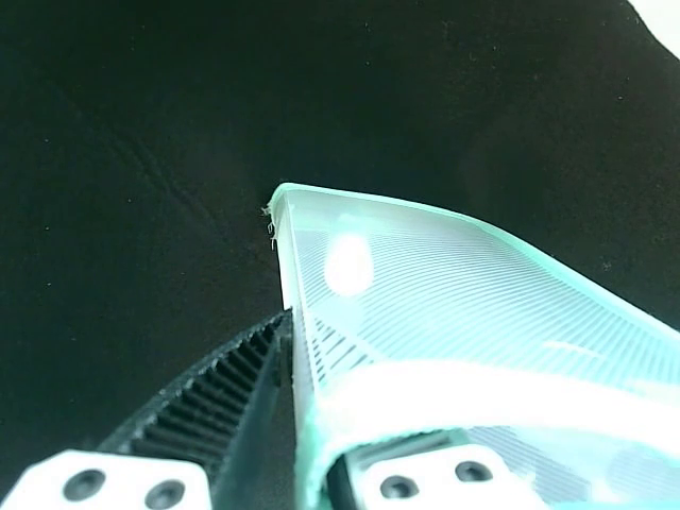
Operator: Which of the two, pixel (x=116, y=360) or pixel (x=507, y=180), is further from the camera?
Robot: Pixel (x=507, y=180).
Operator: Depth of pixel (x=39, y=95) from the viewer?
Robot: 10.6in.
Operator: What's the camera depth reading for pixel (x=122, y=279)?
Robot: 10.4in.
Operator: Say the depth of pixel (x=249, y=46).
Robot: 11.3in.
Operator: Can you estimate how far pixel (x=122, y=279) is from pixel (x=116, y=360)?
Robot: 1.7in.
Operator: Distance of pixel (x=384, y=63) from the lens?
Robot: 11.8in.
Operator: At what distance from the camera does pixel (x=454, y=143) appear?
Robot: 11.8in.
